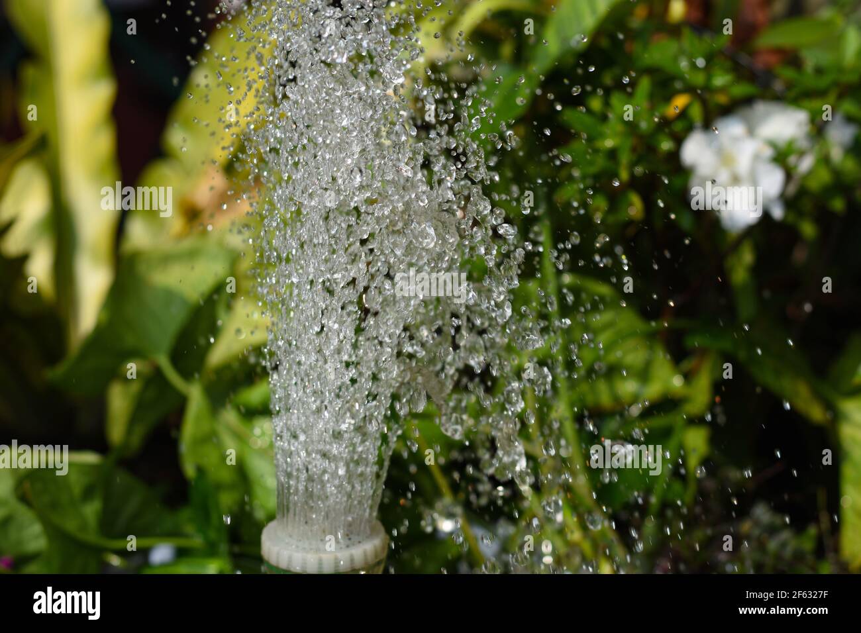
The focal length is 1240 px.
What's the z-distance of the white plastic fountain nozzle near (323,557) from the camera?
448 millimeters
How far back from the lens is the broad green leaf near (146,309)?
642 millimeters
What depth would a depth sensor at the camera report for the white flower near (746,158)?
621 millimeters
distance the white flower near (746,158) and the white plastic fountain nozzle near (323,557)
311 millimeters
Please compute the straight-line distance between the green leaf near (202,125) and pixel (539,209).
242 millimeters
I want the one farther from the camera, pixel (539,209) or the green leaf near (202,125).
The green leaf near (202,125)
